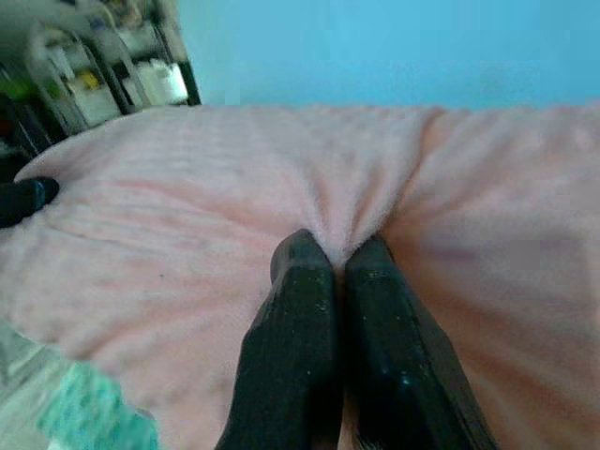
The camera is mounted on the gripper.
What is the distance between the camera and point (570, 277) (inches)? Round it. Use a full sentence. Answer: Point (570, 277) appears at a camera distance of 4 in.
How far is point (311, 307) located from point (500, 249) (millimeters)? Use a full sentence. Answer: The distance of point (311, 307) from point (500, 249) is about 66 mm.
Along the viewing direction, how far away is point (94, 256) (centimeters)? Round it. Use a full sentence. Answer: Relative to the camera, point (94, 256) sits at a depth of 14 cm.
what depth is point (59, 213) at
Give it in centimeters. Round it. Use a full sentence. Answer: From where the picture was taken, point (59, 213) is about 18 cm away.
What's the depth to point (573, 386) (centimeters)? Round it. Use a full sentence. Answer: The range from the camera to point (573, 386) is 8 cm.
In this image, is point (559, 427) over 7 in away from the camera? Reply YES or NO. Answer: NO
